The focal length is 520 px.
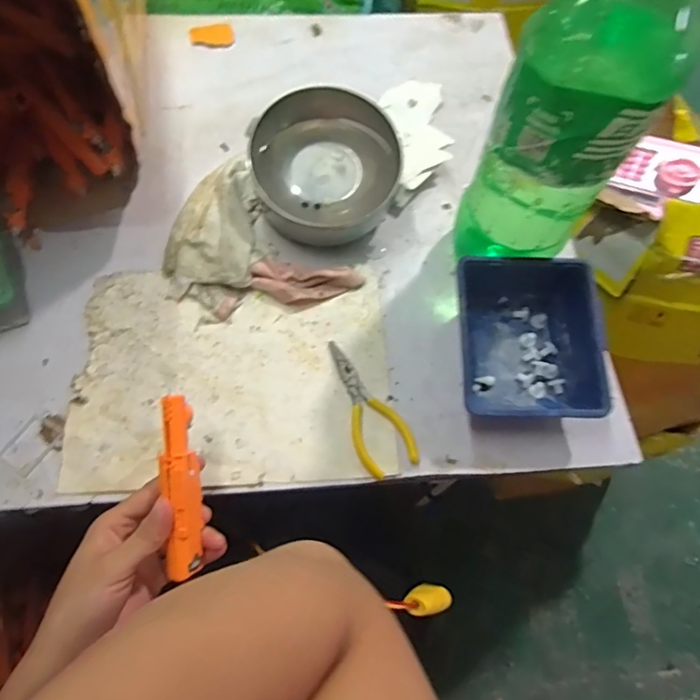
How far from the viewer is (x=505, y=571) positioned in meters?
1.03

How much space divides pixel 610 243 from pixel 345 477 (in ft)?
1.27

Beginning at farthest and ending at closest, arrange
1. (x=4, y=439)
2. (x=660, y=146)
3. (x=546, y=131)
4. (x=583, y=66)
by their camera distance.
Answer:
(x=660, y=146)
(x=4, y=439)
(x=546, y=131)
(x=583, y=66)

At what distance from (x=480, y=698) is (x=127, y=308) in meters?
0.92

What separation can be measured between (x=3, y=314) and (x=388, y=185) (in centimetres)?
36.8

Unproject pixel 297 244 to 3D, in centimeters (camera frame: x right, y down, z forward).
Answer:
(-5.3, -10.7, 52.3)

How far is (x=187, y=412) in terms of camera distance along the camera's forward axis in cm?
35.6

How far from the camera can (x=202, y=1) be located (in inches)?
26.85

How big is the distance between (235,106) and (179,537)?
485 millimetres

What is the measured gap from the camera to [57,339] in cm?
45.9

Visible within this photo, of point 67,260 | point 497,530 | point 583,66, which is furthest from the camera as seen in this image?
point 497,530

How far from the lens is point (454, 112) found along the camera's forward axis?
608mm

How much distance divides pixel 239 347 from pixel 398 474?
18.1cm

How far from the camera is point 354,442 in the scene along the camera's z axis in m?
0.44

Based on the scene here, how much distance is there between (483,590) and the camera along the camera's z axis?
1.01 meters

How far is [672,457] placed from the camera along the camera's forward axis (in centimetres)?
113.1

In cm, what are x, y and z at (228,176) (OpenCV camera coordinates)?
(-12.2, -17.3, 51.6)

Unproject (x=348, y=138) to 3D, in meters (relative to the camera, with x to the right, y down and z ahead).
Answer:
(-0.002, -0.204, 0.500)

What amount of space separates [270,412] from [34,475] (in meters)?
0.19

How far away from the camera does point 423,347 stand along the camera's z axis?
1.605 feet

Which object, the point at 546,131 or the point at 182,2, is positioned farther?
the point at 182,2

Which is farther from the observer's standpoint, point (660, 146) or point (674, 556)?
point (674, 556)

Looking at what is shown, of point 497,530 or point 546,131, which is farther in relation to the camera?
point 497,530
